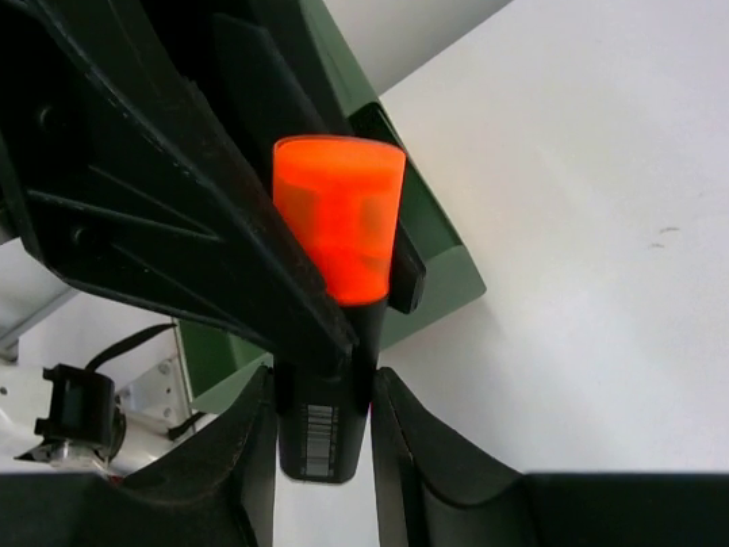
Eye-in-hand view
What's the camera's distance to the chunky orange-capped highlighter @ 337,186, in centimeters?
10.2cm.

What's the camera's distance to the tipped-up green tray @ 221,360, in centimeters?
37.7cm.

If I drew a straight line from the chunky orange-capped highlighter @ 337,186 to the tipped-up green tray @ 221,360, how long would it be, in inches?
11.6in.

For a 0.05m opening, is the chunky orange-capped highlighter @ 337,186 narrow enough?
Yes.

